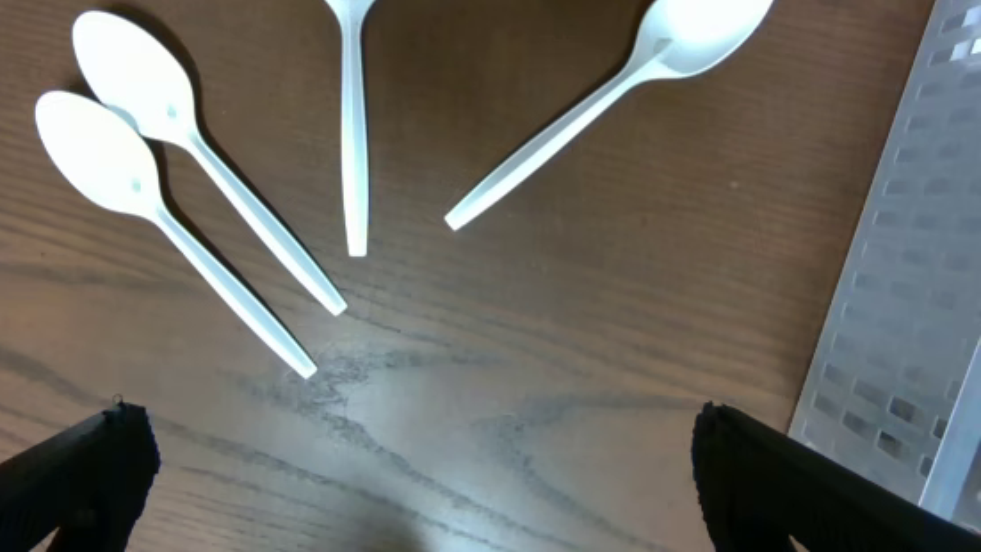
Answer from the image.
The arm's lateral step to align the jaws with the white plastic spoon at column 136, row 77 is 0.12 m left.
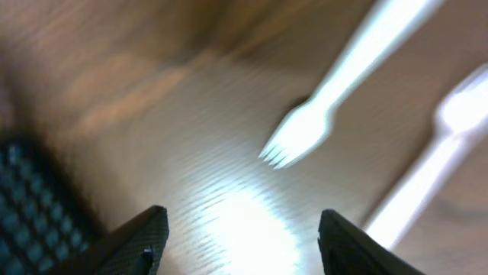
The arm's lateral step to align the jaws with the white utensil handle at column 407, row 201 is 0.13 m right.
